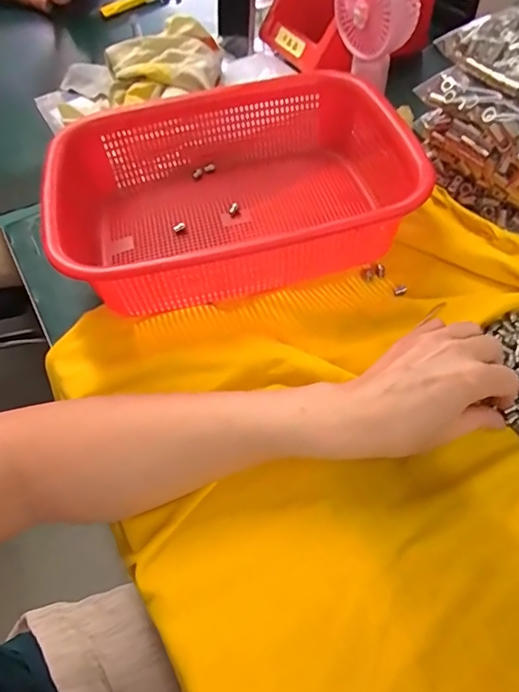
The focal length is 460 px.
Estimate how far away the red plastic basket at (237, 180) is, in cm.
40.1
